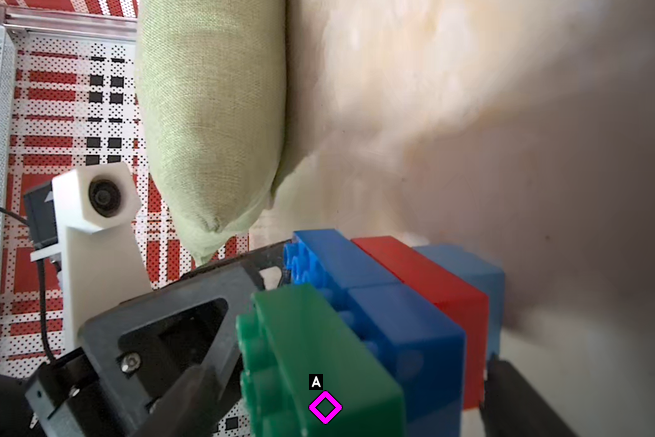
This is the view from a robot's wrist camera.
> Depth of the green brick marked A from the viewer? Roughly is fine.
7 centimetres
